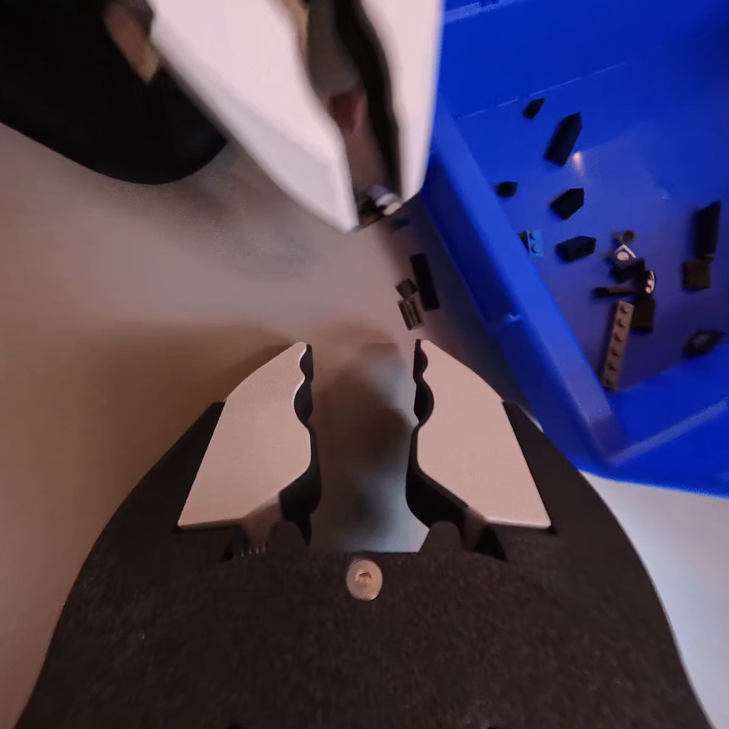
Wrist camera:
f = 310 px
Q: If you measured from the camera, would the surface at [56, 465] or the surface at [704, 117] be closer?
A: The surface at [56, 465]
Q: How far from the camera would you say the surface at [8, 320] is?
A: 15.5 cm
Q: How far is the surface at [105, 207] from me, looking through this camera?
A: 16.9 cm
Q: I want to know how far the surface at [371, 79] is from the camera.
A: 8.0 cm
Q: How far does the camera sit from the surface at [43, 203]?
A: 16.7 cm
Q: The surface at [105, 207] to the surface at [56, 465], how far?
A: 13.6 cm
Q: Along the viewing direction, how far away is the surface at [196, 110]?
A: 16.3 cm
